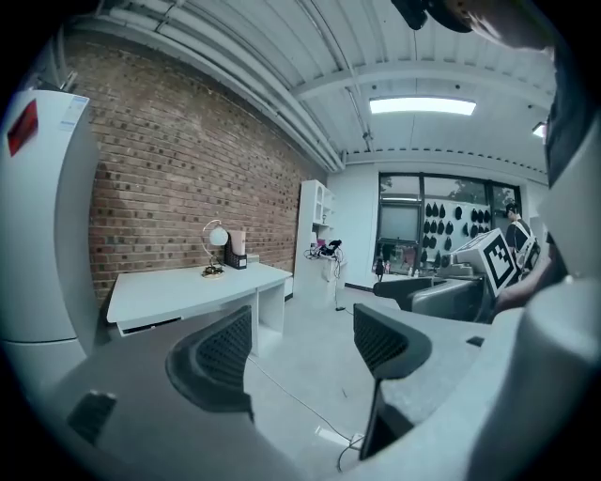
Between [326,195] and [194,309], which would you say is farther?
[326,195]

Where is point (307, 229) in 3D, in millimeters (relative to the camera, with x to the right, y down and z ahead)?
(86, -138, 2081)

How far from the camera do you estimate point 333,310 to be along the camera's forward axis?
189.7 centimetres

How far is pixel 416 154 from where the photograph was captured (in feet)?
6.72

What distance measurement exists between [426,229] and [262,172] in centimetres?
316.7

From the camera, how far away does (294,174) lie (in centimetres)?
205.1

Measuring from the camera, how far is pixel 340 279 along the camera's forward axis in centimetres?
267.4

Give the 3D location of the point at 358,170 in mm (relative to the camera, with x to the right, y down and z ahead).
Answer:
(1213, -1474, 2750)

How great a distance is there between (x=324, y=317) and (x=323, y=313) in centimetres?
9.3

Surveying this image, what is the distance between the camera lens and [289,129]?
1.62m

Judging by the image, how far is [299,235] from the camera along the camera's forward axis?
2154 millimetres

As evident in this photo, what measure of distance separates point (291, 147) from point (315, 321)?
2.45 meters

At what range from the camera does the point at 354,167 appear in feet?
9.13

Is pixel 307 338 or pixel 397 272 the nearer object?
pixel 307 338

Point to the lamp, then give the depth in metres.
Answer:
(215, 238), 0.892 metres

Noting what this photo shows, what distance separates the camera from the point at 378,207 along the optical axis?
2653 millimetres

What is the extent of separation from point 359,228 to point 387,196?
0.93 meters

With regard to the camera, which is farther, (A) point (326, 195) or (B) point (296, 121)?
(A) point (326, 195)
